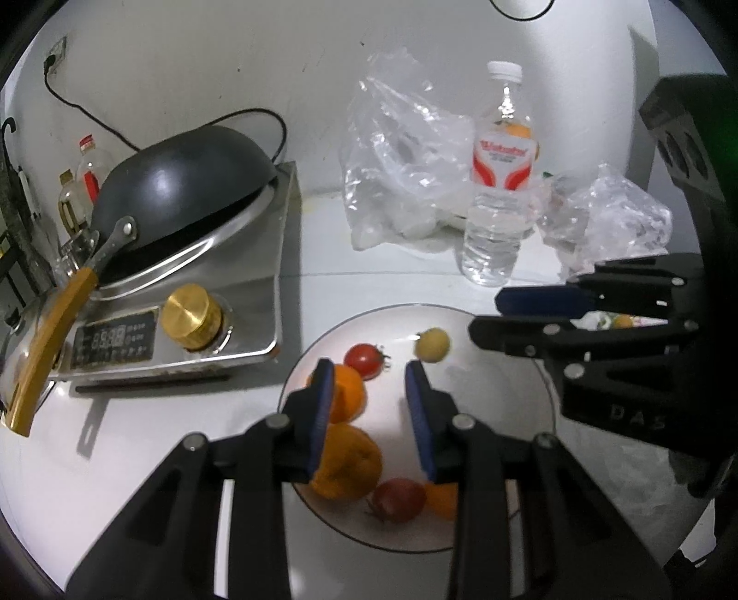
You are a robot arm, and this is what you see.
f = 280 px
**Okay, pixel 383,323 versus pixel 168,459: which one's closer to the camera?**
Pixel 168,459 is nearer the lens.

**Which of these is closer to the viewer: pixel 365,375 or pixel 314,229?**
Pixel 365,375 is the nearer one.

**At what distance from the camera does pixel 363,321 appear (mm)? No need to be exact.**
That's 218 millimeters.

